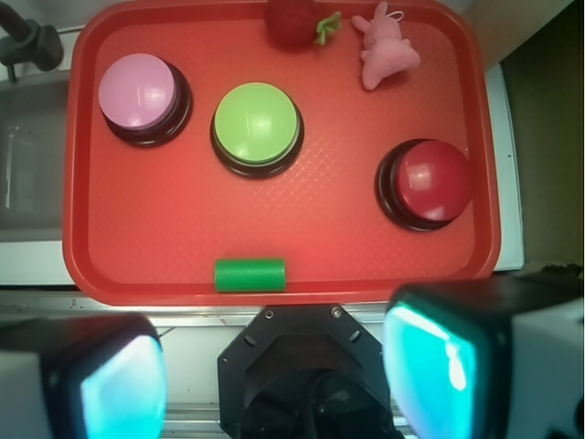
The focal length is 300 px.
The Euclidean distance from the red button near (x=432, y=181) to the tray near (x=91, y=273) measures 0.318 meters.
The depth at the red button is 0.255 meters.
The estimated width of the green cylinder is 0.029 meters.
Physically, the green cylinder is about 0.061 meters in length.
